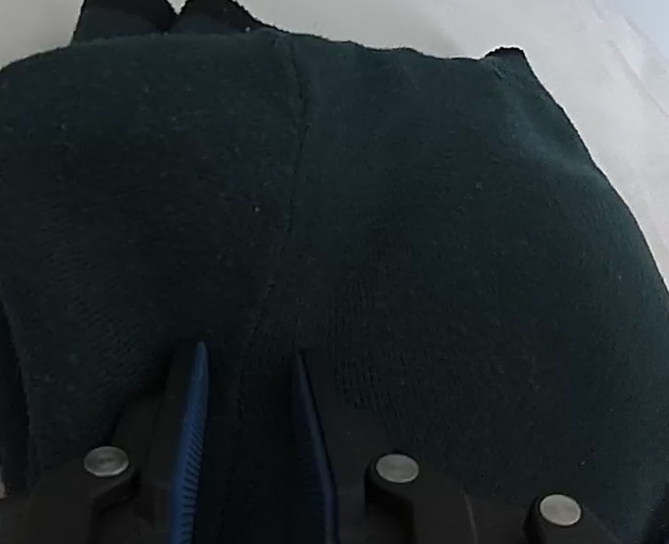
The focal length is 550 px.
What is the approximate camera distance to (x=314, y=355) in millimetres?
109

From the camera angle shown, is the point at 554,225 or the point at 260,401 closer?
the point at 260,401

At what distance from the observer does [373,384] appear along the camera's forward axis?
0.381 feet

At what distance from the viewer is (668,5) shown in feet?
4.522

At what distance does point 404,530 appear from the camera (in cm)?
7.2

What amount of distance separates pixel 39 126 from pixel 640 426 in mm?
178

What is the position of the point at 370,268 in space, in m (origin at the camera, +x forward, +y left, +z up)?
(0.127, -0.008, 0.001)

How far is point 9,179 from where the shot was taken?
0.102 metres

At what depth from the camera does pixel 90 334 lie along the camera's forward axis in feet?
0.317

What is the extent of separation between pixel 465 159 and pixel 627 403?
8.6cm

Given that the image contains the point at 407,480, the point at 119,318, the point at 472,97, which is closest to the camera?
the point at 407,480

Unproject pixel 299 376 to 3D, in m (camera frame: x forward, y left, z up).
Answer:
(0.104, 0.006, -0.020)

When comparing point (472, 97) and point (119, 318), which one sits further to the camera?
point (472, 97)

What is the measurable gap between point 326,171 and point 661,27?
1840 millimetres

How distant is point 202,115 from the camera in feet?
0.392

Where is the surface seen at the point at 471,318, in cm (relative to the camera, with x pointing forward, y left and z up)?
(13.1, -3.4, -1.2)

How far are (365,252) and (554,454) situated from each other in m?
0.071

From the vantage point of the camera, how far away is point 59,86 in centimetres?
11.0

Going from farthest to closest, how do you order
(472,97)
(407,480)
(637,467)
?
(472,97) → (637,467) → (407,480)

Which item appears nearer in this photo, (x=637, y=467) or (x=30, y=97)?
(x=30, y=97)

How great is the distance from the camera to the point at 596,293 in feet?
0.485
